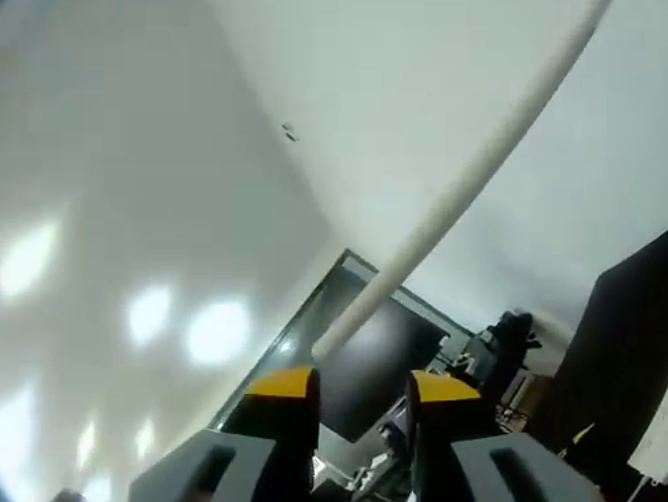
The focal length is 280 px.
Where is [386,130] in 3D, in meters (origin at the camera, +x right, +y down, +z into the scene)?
(0.177, -0.426, 0.923)

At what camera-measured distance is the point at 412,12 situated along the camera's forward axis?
443mm

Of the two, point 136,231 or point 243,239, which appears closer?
point 136,231

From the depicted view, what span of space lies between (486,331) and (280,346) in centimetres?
225.7

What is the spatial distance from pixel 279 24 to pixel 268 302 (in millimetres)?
2251

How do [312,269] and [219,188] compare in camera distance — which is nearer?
[219,188]

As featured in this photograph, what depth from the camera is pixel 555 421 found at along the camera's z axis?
426 mm

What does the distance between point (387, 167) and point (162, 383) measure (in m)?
2.40

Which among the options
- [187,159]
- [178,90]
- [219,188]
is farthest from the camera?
[219,188]

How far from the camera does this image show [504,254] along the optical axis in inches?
40.20

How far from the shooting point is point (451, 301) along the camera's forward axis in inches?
83.22

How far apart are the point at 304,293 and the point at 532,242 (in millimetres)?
2446

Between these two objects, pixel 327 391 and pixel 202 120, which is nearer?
pixel 327 391

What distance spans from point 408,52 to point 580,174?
525mm

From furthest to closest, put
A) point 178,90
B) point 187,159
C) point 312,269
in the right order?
point 312,269
point 187,159
point 178,90

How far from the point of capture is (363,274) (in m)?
2.95

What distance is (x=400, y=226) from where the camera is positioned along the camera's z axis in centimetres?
157.3

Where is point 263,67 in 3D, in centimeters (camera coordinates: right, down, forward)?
(-34.0, -81.8, 105.6)

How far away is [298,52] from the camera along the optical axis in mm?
833

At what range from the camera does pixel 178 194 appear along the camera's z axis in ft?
4.38

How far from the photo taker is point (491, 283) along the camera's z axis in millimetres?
1331

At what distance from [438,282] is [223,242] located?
60.16 inches

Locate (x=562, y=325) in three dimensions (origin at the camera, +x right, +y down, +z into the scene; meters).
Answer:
(1.153, 0.396, 1.067)
